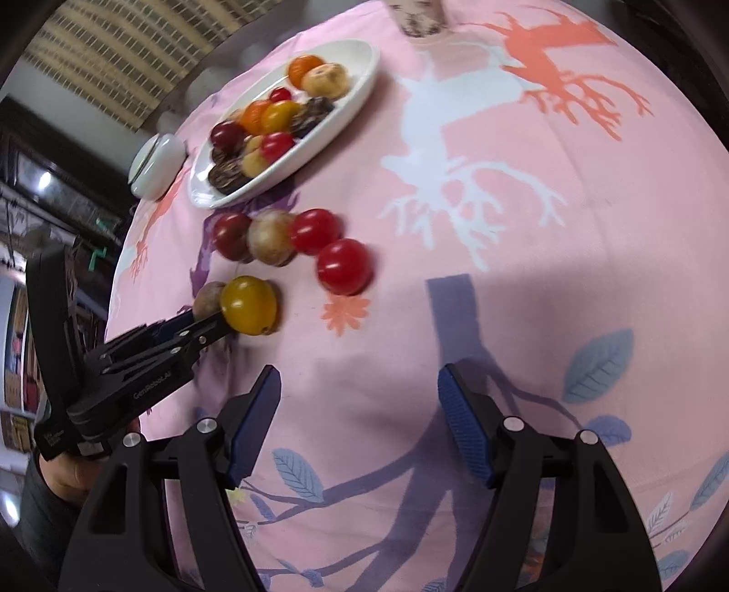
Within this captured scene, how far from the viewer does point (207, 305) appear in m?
0.189

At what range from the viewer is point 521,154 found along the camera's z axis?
5.16 inches

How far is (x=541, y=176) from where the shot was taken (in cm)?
12.3

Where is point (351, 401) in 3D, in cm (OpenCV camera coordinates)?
(-0.6, 5.7, 14.8)

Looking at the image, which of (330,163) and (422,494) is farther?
(330,163)

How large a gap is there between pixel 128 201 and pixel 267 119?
57.51 inches

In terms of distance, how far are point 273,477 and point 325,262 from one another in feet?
0.484

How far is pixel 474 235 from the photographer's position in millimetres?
138

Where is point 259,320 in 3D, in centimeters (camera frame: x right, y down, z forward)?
(-6.5, 1.4, 17.0)

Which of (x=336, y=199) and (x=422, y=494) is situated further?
(x=336, y=199)

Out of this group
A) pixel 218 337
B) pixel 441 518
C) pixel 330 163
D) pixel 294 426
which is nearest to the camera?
pixel 441 518

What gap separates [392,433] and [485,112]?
0.691ft

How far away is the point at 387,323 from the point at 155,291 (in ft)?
1.096

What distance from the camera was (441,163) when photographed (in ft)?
0.519

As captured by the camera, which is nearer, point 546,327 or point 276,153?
point 546,327

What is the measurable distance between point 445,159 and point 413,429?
159mm

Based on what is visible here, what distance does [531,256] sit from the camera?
4.76 inches

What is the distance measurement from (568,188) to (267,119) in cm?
25.0

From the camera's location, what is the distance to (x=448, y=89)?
169mm

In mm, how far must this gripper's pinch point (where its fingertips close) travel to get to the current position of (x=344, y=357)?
30

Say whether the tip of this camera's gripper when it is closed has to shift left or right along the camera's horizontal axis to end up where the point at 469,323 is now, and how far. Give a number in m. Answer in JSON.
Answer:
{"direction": "right", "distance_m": 0.052}

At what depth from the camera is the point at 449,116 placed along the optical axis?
16.3 centimetres

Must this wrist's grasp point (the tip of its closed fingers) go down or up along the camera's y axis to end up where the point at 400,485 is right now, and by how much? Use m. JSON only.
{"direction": "down", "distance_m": 0.062}

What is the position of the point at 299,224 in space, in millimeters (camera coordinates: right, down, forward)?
(-39, -47, 169)

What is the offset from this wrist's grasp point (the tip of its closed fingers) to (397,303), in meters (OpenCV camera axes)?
(0.018, -0.034, 0.022)

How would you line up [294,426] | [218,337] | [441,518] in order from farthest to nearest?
[218,337], [294,426], [441,518]

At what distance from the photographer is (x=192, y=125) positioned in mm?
440
